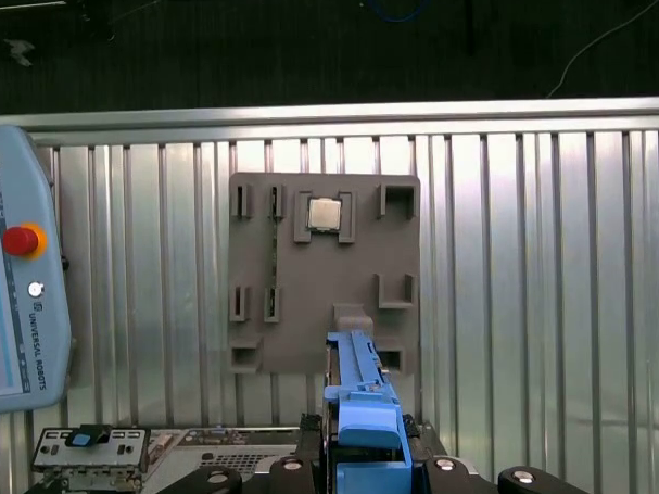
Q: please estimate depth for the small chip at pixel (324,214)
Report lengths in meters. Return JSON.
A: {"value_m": 0.455}
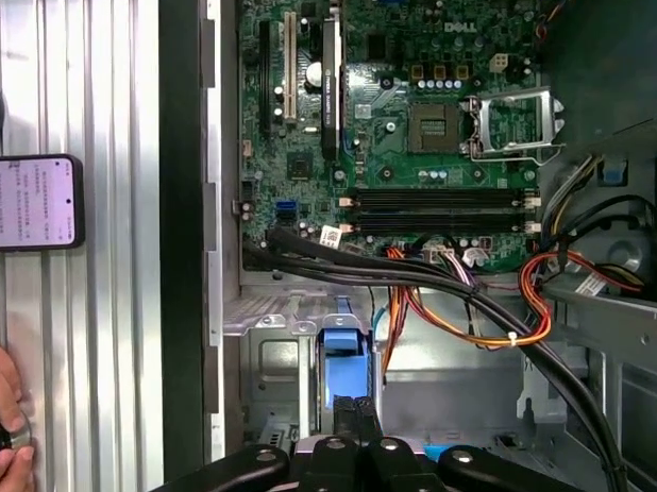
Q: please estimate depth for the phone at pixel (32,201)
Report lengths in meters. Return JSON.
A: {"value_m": 0.348}
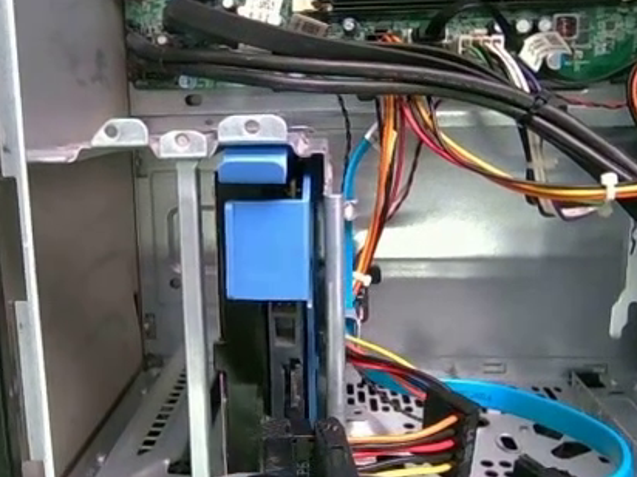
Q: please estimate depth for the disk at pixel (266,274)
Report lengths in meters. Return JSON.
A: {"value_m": 0.158}
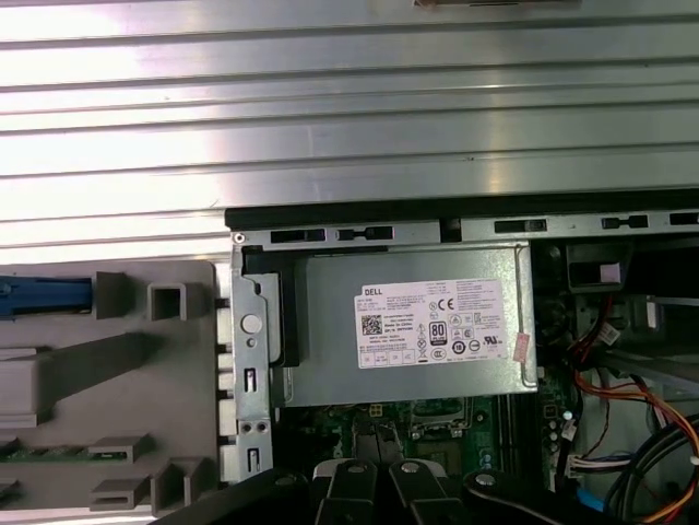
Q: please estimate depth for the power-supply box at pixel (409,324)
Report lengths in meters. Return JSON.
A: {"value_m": 0.223}
